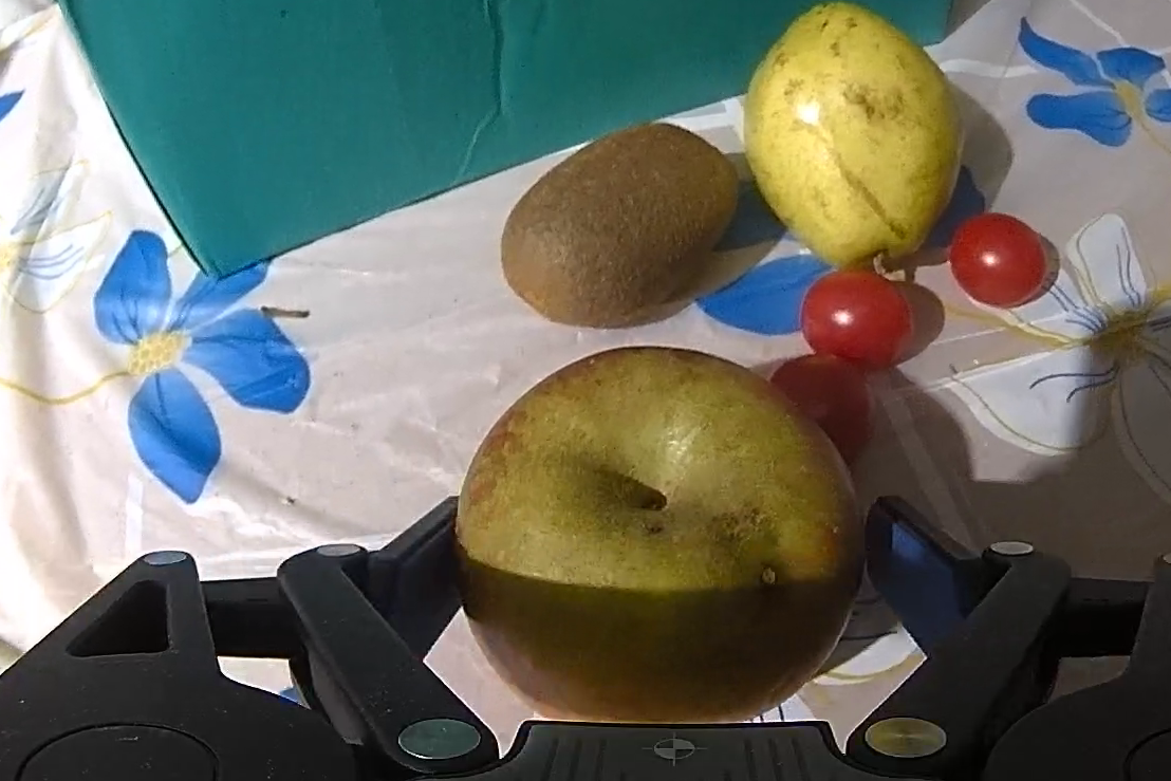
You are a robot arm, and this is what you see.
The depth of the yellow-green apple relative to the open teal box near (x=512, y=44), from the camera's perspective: closer.
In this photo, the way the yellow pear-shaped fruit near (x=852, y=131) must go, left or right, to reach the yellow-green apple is left.
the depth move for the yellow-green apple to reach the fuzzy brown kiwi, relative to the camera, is farther
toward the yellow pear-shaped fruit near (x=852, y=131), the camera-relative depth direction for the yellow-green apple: farther
